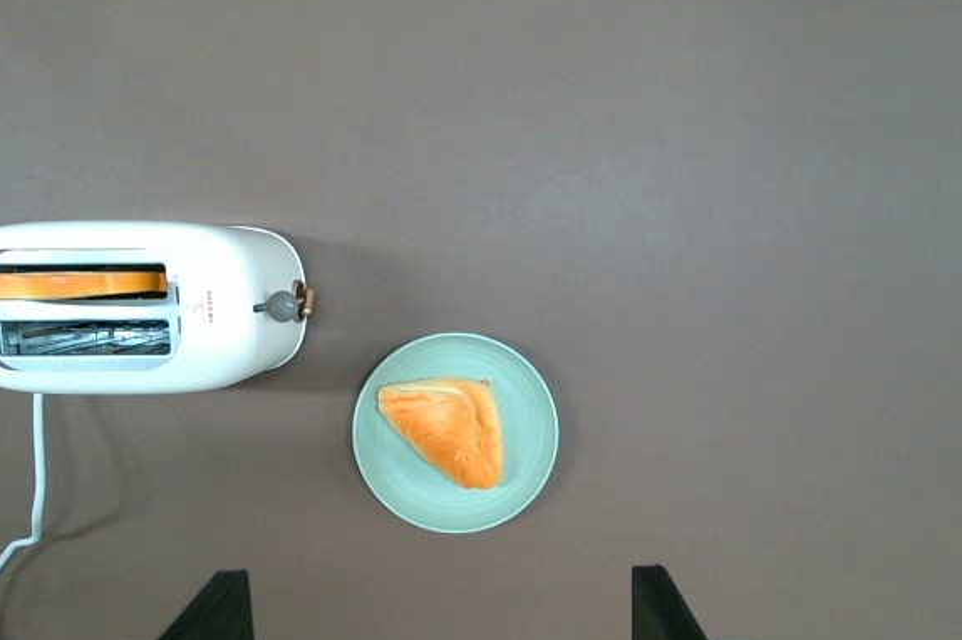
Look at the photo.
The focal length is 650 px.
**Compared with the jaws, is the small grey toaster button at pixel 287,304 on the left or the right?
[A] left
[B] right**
A

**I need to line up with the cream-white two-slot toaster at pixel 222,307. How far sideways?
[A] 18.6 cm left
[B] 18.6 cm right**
A

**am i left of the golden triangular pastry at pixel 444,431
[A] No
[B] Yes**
A

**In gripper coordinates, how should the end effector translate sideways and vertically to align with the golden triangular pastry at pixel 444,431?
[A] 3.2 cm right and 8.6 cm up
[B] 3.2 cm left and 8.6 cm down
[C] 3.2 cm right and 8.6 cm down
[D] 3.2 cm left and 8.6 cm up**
B

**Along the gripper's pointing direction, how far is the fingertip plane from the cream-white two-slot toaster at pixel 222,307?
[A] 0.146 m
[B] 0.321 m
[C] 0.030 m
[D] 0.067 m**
B

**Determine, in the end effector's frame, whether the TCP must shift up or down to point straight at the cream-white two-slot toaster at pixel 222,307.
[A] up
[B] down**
A

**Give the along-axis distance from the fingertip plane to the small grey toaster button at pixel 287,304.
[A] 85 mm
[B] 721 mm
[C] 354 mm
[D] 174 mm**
C

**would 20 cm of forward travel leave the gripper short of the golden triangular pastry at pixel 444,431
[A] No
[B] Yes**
B

